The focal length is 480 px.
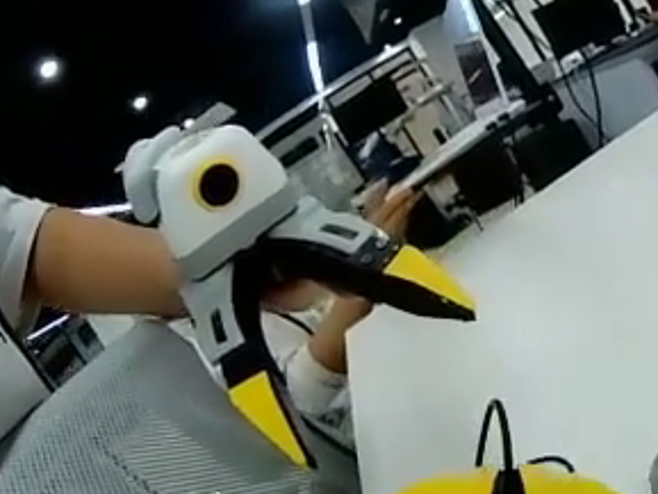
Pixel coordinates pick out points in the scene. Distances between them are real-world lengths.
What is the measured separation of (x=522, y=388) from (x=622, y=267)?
0.13 metres

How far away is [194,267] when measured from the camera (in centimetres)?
25.7

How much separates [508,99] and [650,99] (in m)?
1.51

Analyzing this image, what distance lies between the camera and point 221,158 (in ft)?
0.81

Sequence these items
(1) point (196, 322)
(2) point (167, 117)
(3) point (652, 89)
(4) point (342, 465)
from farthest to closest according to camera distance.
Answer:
(2) point (167, 117)
(3) point (652, 89)
(4) point (342, 465)
(1) point (196, 322)

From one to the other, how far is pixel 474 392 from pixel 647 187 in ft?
0.93

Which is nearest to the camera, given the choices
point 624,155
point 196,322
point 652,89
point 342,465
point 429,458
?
point 196,322

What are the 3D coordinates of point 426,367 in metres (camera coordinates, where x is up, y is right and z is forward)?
(-0.102, 0.079, 0.392)

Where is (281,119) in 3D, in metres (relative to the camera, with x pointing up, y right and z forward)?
(1.293, -0.544, 4.895)

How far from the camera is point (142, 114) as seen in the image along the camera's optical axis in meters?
4.14

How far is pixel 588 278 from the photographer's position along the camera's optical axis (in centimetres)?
32.9

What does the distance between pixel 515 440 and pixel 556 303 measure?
137mm

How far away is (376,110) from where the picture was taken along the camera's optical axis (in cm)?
348.6

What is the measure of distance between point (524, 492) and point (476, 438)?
0.622 feet

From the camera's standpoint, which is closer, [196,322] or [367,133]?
[196,322]

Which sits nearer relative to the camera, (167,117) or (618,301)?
(618,301)

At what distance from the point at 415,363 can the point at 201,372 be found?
185 mm

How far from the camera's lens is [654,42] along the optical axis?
1.53 m

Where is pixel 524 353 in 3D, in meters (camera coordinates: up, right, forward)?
(-0.075, 0.131, 0.303)

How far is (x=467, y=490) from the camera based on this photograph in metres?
0.09

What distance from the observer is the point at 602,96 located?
1916mm

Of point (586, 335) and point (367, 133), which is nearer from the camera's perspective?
point (586, 335)

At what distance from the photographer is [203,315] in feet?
0.81
